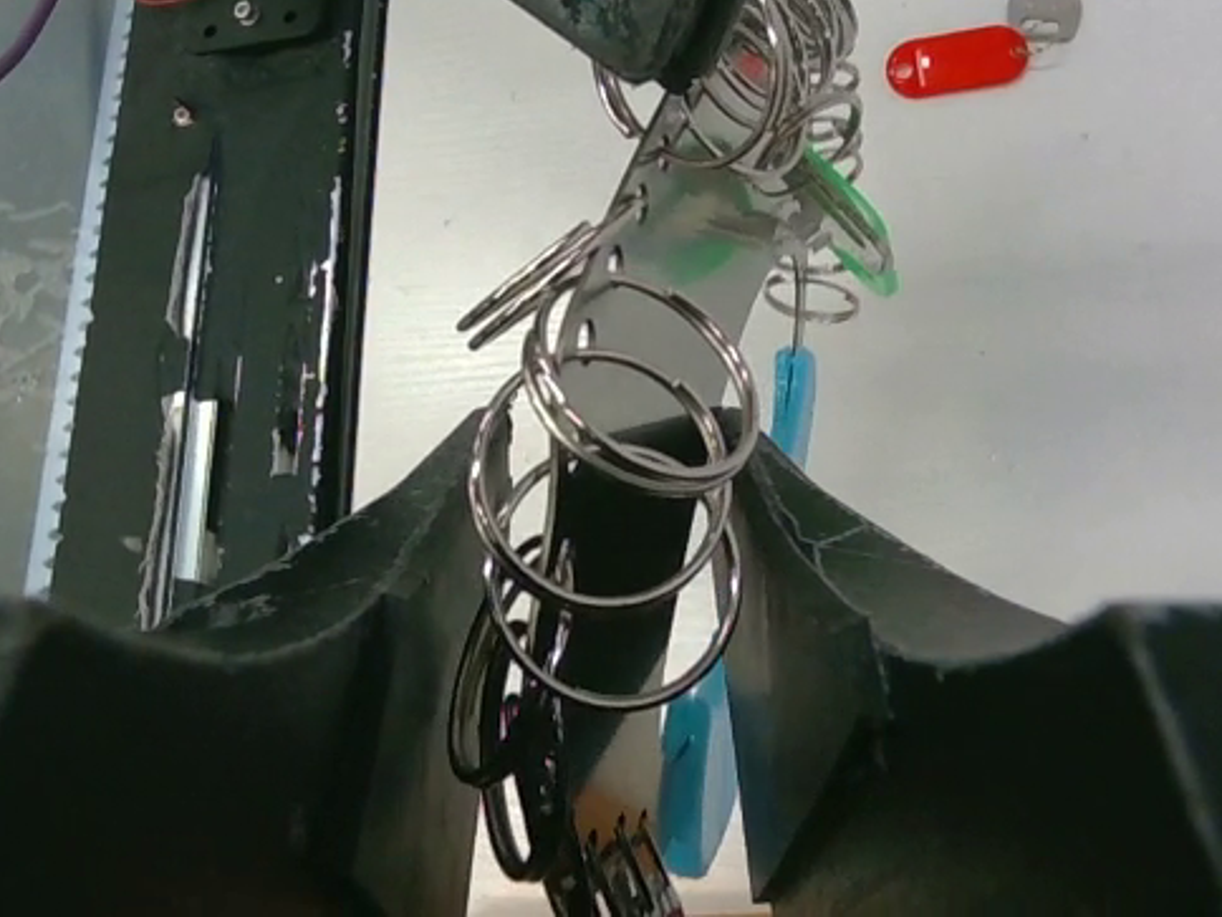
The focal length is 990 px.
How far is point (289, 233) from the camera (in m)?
0.402
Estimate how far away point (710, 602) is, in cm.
31.9
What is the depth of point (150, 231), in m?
0.419
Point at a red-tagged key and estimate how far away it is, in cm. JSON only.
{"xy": [970, 59], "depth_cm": 34.8}
